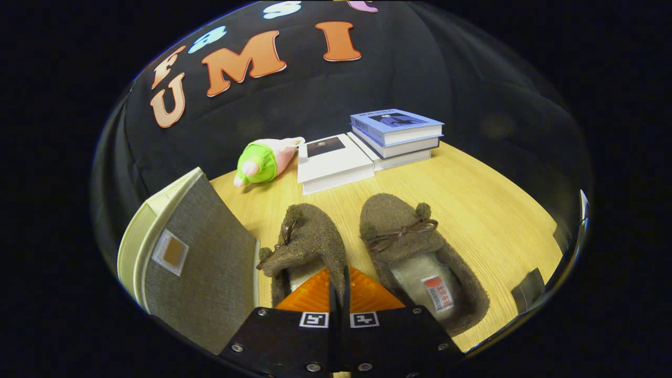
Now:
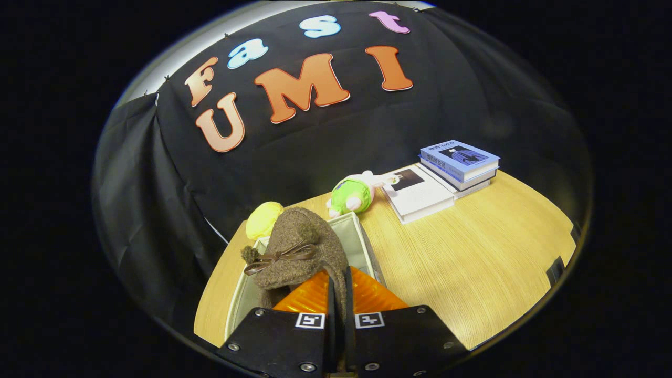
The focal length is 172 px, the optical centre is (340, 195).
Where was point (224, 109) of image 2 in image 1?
[172, 88]
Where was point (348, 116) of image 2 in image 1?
[281, 85]
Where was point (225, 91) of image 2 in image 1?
[178, 72]
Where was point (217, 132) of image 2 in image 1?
[163, 109]
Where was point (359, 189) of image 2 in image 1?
[260, 153]
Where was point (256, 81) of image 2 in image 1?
[203, 60]
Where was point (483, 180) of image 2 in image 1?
[419, 149]
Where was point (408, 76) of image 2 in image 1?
[358, 48]
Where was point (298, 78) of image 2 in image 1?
[239, 54]
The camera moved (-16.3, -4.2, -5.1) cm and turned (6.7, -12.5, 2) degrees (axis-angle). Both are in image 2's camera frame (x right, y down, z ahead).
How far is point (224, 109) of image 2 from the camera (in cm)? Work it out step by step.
Match in image 1: (172, 88)
Lens distortion: too large to triangulate
Depth: about 58.2 cm
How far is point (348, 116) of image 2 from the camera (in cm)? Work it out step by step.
Match in image 1: (281, 85)
Lens distortion: too large to triangulate
Depth: about 66.8 cm
